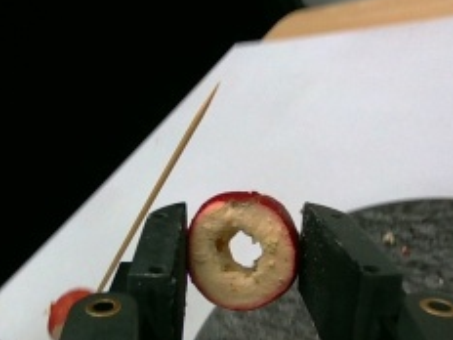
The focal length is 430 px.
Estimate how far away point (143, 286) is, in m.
0.075
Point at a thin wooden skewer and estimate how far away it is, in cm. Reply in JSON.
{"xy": [204, 108], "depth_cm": 49.3}
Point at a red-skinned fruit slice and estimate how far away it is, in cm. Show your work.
Position in the image: (239, 286)
Opposite edges: (243, 192), (243, 309)
Size in the image = 309 - 192 = 117 px
True size ~ 2.4 cm
Depth = focal length * true size / size in the image = 430 * 2.4 / 117 = 8.8 cm
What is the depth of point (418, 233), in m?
0.205
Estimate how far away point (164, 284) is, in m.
0.074
